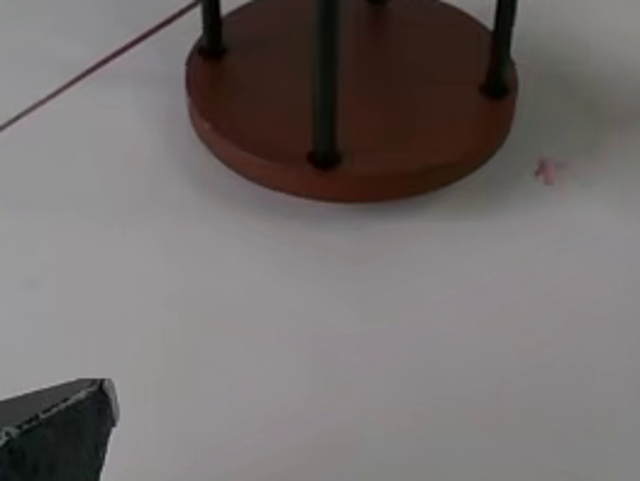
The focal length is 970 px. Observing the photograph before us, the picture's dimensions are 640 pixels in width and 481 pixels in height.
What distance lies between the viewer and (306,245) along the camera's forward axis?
10.52 inches

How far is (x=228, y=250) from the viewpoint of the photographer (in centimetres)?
26.4

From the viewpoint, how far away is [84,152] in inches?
11.18

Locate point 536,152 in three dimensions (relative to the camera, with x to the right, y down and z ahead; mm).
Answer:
(66, -27, 299)

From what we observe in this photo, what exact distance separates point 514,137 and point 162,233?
0.113 meters

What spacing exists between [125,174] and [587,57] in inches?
6.37

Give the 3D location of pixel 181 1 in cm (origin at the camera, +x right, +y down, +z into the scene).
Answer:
(-4.6, -7.9, 33.3)

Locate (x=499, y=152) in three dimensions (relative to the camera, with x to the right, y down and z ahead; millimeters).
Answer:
(55, -27, 298)

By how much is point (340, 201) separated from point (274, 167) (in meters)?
0.021

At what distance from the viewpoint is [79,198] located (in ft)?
0.893

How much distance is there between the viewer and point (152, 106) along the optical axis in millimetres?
299

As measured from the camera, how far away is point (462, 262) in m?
0.267

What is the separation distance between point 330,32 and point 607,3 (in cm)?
14.2

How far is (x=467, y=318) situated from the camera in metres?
0.254

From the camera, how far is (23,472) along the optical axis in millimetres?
77

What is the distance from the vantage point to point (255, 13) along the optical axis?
0.324m
